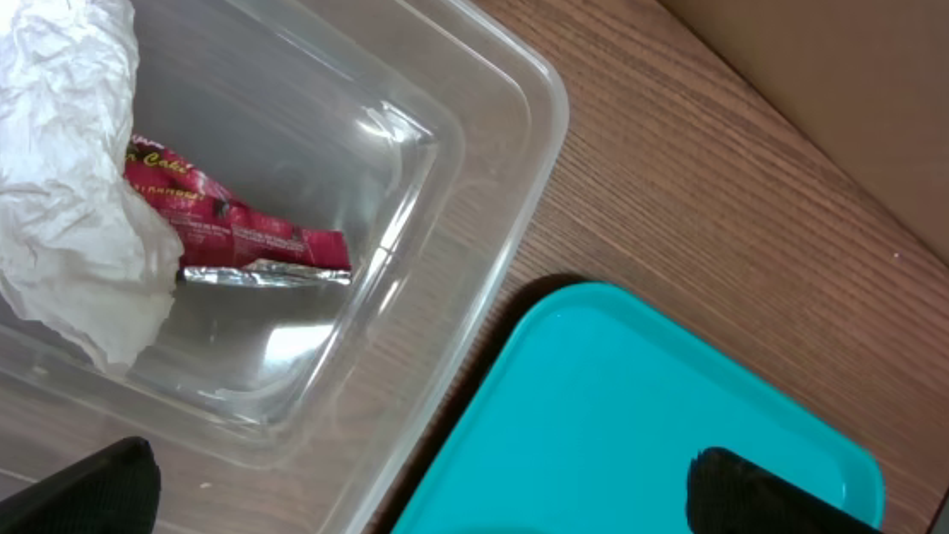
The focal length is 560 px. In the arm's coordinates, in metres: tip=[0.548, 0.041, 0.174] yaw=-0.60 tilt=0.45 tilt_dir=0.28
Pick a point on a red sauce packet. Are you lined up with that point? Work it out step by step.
Red sauce packet: at (250, 250)
Spot straight below the gripper: (315, 303)
Error right in the image ≈ -0.029 m
Error up in the image ≈ 0.028 m
Image right, in the arm's axes = (cos(yaw), sin(yaw)) = (cos(-0.60), sin(-0.60)) = (0.825, -0.565)
Image up, in the arm's axes = (-sin(yaw), cos(yaw)) = (0.565, 0.825)
Move = error right * image right + error up * image up = -0.029 * (0.825, -0.565) + 0.028 * (0.565, 0.825) = (-0.008, 0.039) m
Goal = tip + move = (0.548, 0.041) + (-0.008, 0.039) = (0.540, 0.080) m
Length of the move = sqrt((-0.008)^2 + 0.039^2) = 0.040 m
Lined up (within 0.02 m)? 0.040 >= 0.02, so no
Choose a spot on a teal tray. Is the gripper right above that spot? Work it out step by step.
Teal tray: at (548, 500)
Spot straight below the gripper: (315, 303)
Error right in the image ≈ 0.126 m
Error up in the image ≈ -0.117 m
Image right, in the arm's axes = (cos(yaw), sin(yaw)) = (cos(-0.60), sin(-0.60)) = (0.825, -0.565)
Image up, in the arm's axes = (-sin(yaw), cos(yaw)) = (0.565, 0.825)
Move = error right * image right + error up * image up = 0.126 * (0.825, -0.565) + (-0.117) * (0.565, 0.825) = (0.038, -0.168) m
Goal = tip + move = (0.548, 0.041) + (0.038, -0.168) = (0.586, -0.127) m
Length of the move = sqrt(0.038^2 + (-0.168)^2) = 0.172 m
Lined up (within 0.02 m)? 0.172 >= 0.02, so no
